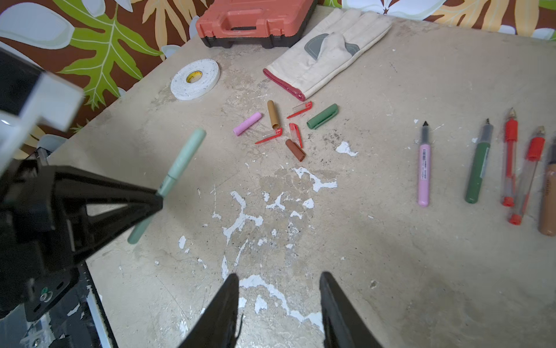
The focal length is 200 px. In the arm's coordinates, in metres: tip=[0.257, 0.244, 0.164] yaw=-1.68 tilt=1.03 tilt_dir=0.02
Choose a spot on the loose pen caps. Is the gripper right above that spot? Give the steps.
Loose pen caps: at (273, 115)
Going straight down, the gripper lands at: (305, 295)
Gap right in the image ≈ -0.036 m
Gap up in the image ≈ 0.250 m
Image right, in the arm's axes = (cos(yaw), sin(yaw)) = (cos(-1.68), sin(-1.68)) = (-0.109, -0.994)
Image up, in the arm's axes = (-sin(yaw), cos(yaw)) = (0.994, -0.109)
Move = gap right × image right + gap up × image up = -0.036 × (-0.109, -0.994) + 0.250 × (0.994, -0.109) = (0.252, 0.009) m
Target = tip + move = (0.257, 0.244) + (0.252, 0.009) = (0.509, 0.253) m
Distance to move = √(0.252² + 0.009²) = 0.252 m
Lined up (within 0.02 m)? 0.252 ≥ 0.02, so no
